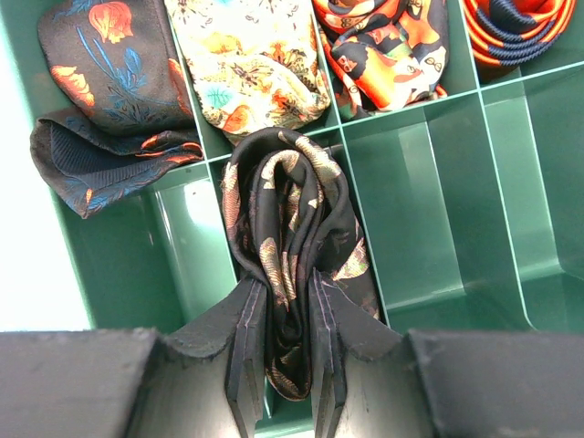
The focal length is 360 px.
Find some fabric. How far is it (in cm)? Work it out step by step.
Location: (250, 52)
Edges: (192, 74), (315, 42)
Apparent size = √((315 − 192)² + (74 − 42)²) = 127 px
Actual size ≈ 5.7 cm
Distance from the camera = focal length × actual size ÷ apparent size = 360 × 5.7 ÷ 127 = 16.2 cm
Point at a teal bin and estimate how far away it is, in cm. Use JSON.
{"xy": [467, 180], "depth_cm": 18.1}
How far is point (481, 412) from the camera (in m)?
0.03
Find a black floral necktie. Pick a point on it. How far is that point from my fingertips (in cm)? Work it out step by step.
Where the fingertips would meet: pixel (283, 263), depth ≈ 14.9 cm
Black floral necktie: pixel (110, 52), depth ≈ 15.8 cm
Forward = object depth − fingertip depth = 15.8 − 14.9 = 0.9 cm
Right of the fingertips ≈ -7.7 cm
Down from the fingertips ≈ -9.2 cm
Total distance = √(forward² + right² + down²) = √(0.9² + (-7.7)² + (-9.2)²) = 12.0 cm
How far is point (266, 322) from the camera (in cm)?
8.7
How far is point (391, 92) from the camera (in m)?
0.15
